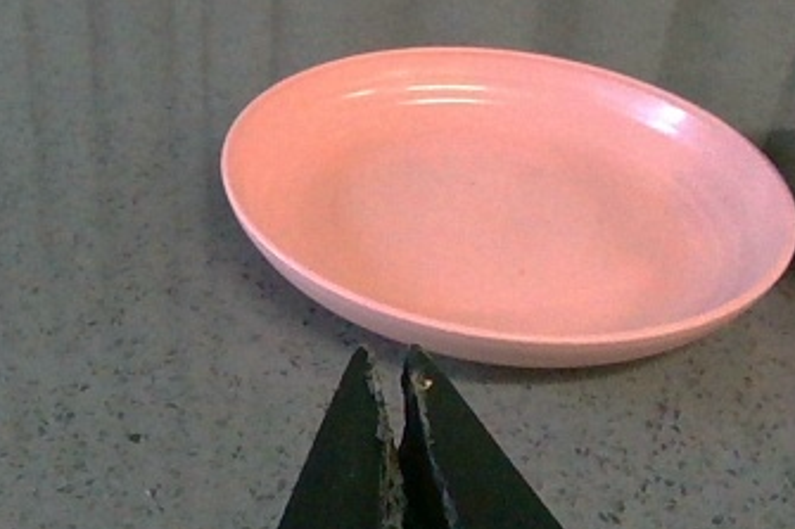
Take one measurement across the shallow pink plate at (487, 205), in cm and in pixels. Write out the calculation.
Real size ≈ 18.1 cm
Edges: (225, 172), (792, 243)
Size in the image = √((792 − 225)² + (243 − 172)²) = 571 px
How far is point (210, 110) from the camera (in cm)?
43.0
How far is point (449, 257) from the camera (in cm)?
32.3
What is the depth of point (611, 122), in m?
0.38
